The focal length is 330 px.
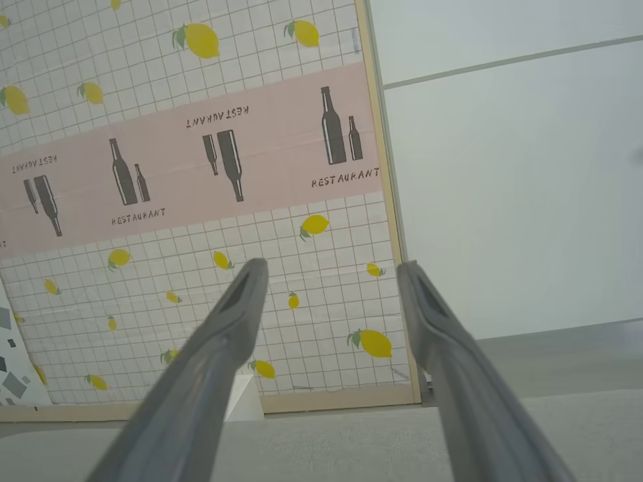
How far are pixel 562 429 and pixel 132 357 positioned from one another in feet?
3.489

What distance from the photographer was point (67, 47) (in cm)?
83.4

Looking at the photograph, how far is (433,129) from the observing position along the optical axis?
88.8cm

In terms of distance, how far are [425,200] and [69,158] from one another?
3.253 ft

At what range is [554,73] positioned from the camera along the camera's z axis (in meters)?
0.818

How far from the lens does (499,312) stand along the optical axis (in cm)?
96.1

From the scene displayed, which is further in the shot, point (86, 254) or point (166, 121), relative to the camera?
point (86, 254)

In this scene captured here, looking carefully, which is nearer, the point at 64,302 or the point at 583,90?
the point at 583,90

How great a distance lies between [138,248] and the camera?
2.982ft

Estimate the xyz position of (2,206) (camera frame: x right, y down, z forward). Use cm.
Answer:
(-94.9, -10.2, 94.7)

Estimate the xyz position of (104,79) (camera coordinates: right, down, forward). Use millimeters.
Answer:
(-559, -419, 835)

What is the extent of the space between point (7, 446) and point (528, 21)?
1358 mm

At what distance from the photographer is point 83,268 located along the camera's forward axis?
37.41 inches

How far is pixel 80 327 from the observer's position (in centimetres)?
99.9

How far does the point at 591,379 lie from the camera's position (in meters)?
0.831

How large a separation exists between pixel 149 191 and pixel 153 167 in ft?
0.212
